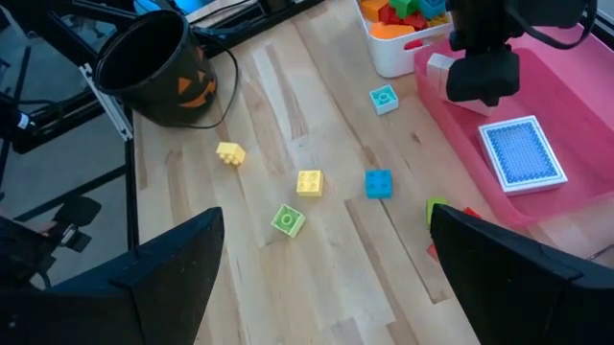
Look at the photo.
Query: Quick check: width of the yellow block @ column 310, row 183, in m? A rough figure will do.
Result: 0.03m.
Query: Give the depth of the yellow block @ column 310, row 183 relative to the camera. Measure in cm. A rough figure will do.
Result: 43cm.
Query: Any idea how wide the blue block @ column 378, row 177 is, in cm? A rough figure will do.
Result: 3cm.
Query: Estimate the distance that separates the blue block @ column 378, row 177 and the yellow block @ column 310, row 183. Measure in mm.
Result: 91mm.
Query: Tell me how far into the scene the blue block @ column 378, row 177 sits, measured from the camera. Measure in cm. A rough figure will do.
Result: 40cm.
